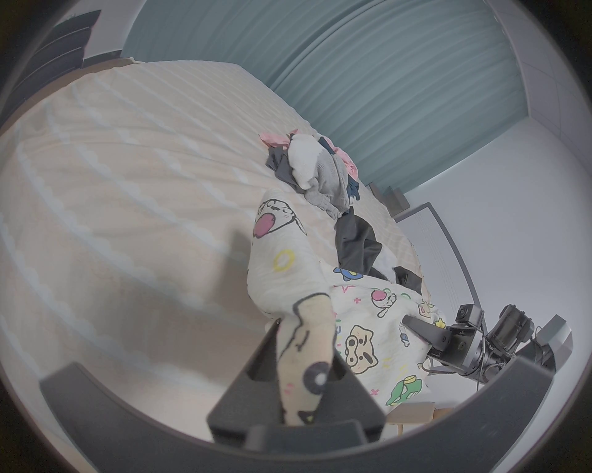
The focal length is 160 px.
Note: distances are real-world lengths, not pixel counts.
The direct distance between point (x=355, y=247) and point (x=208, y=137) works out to 17.3 in.
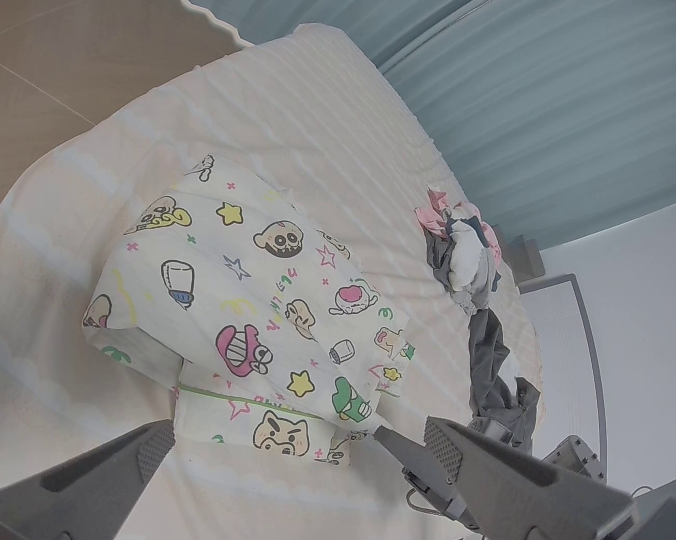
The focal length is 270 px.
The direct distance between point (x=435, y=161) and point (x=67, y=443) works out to 49.5 in.
